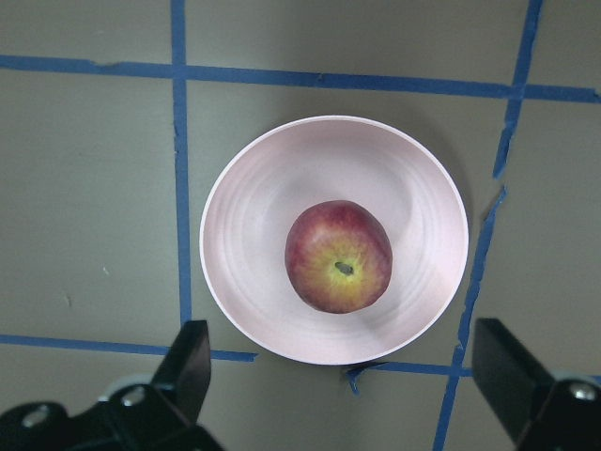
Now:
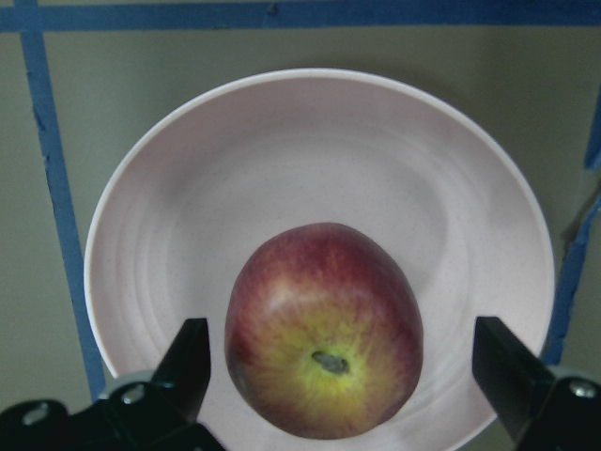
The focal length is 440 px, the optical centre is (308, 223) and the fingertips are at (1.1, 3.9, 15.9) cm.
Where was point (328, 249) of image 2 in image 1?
[345, 211]
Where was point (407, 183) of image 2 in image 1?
[390, 180]
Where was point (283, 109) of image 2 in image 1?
[323, 134]
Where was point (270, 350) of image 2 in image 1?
[315, 259]
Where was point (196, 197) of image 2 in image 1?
[265, 181]
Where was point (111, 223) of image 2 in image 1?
[219, 192]
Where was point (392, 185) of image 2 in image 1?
[382, 181]
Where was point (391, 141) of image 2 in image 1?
[382, 155]
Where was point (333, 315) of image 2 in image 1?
[348, 243]
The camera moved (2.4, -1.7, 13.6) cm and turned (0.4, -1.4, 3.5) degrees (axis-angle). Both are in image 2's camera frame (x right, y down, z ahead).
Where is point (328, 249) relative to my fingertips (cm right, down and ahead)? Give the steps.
Same point in image 1: (345, 211)
Lens distortion: small
Without the rotation = (345, 211) rotated by (-0.4, 1.4, -3.5) degrees = (355, 211)
Disparity in y = 211 − 249 = -38 px
Pixels from centre = 211 − 223 = -12 px
Depth = (focal length × move down − pixels from centre × move ahead) / disparity = (440 × (-1.7) − (-12) × 13.6) / (-38) = (-748 − (-163.2)) / (-38) = -584.8 / (-38) = 15.4 cm
Right of the camera = (x − centre x) × depth / focal length = (328 − 308) × 15.4 / 440 = 0.7 cm
Down from the camera = (y − centre y) × depth / focal length = (249 − 223) × 15.4 / 440 = 0.9 cm
From the fingertips = (right, down, depth) − fingertips = (0.7, 0.9, 15.4) − (1.1, 3.9, 15.9) = (-0.4, -3.0, -0.5) cm
Between the fingers? no
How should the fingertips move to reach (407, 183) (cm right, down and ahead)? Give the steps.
Same point in image 1: (390, 180)
Lens distortion: small
Without the rotation = (390, 180) rotated by (-0.4, 1.4, -3.5) degrees = (398, 178)
Disparity in x = 398 − 407 = -9 px, too small to triangulate
Estimated depth ≈ 18.8 cm
Right of the camera = (x − centre x) × depth / focal length = (407 − 308) × 18.8 / 440 = 4.2 cm
Down from the camera = (y − centre y) × depth / focal length = (183 − 223) × 18.8 / 440 = -1.7 cm
From the fingertips = (right, down, depth) − fingertips = (4.2, -1.7, 18.8) − (1.1, 3.9, 15.9) = (3.1, -5.6, 2.9) cm
Between the fingers? no
